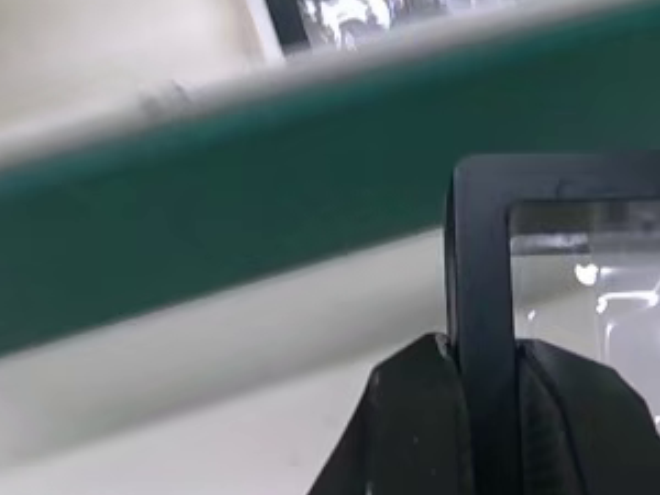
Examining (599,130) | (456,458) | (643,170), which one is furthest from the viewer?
(599,130)

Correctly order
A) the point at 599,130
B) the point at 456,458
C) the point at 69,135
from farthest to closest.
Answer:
the point at 599,130 > the point at 69,135 > the point at 456,458

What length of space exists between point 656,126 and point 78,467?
142 mm

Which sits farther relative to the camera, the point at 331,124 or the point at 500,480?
the point at 331,124

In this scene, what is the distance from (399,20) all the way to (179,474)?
0.112m

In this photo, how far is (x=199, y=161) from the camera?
0.503ft

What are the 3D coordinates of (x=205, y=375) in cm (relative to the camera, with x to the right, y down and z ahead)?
(-2.6, 2.8, 18.8)

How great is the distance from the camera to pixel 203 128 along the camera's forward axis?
5.85 inches

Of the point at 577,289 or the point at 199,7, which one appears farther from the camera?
the point at 199,7

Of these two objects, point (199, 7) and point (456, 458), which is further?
point (199, 7)

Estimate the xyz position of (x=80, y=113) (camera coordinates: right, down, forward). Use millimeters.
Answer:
(-40, -22, 146)

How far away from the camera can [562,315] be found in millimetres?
105

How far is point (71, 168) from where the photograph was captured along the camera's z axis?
148mm

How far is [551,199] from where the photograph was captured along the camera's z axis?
4.06 inches

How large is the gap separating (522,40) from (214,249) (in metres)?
0.074

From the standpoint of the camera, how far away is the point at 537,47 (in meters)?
0.152

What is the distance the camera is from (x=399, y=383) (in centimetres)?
8.2

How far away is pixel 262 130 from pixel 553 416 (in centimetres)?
8.8

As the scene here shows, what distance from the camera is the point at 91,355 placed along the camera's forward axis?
19.3 cm

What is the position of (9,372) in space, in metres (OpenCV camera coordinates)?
(-0.069, 0.027, 0.193)

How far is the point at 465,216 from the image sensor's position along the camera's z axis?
4.11 inches

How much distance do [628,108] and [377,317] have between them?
0.069 meters

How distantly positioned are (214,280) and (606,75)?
92 mm
